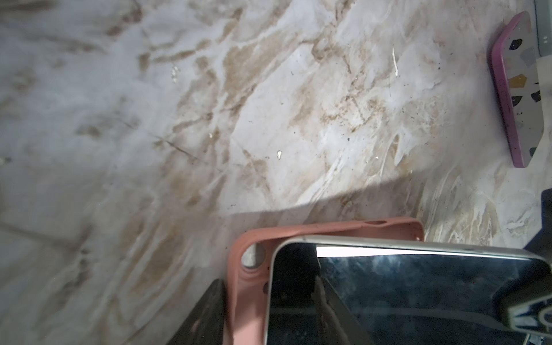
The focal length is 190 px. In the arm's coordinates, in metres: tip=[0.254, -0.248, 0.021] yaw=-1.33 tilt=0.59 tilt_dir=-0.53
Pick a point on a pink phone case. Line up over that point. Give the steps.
Pink phone case: at (247, 313)
Spot straight below the gripper: (270, 293)
Error right in the image ~ -0.009 m
Error up in the image ~ -0.010 m
Image right, in the arm's axes = (cos(yaw), sin(yaw)) = (cos(-1.33), sin(-1.33)) = (0.238, -0.971)
Image up, in the arm's axes = (-sin(yaw), cos(yaw)) = (0.971, 0.238)
Move = error right * image right + error up * image up = -0.009 * (0.238, -0.971) + (-0.010) * (0.971, 0.238) = (-0.012, 0.006) m
Target = tip + move = (0.254, -0.248) + (-0.012, 0.006) = (0.242, -0.242) m
Length of the move = sqrt((-0.012)**2 + 0.006**2) = 0.013 m
Lined up already (within 0.02 m)? 0.013 < 0.02, so yes
